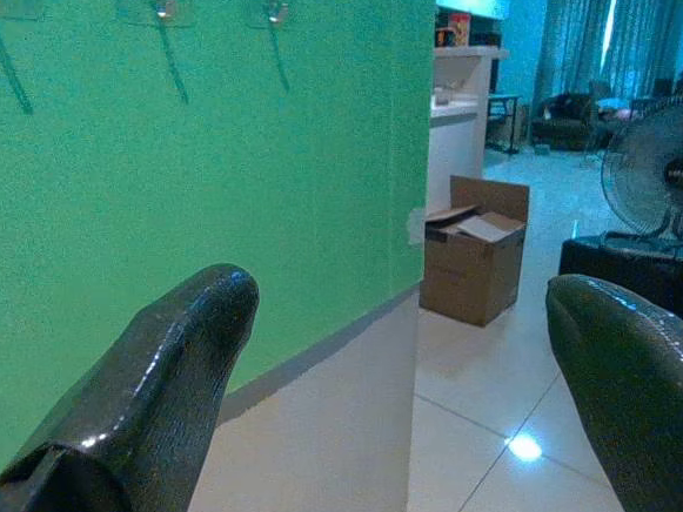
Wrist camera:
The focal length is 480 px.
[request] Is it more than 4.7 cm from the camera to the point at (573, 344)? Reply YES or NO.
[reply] YES
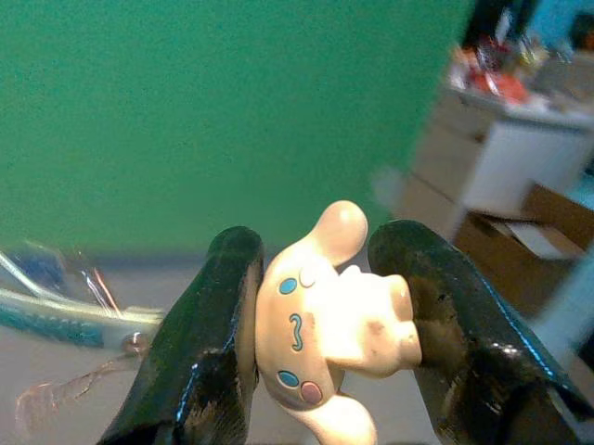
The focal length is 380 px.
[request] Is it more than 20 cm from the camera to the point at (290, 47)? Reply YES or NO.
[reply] YES
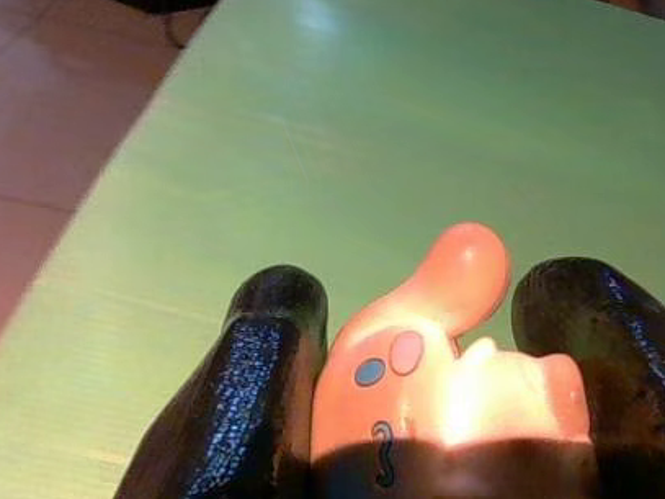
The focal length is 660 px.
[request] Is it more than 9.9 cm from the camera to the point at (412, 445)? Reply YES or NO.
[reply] NO
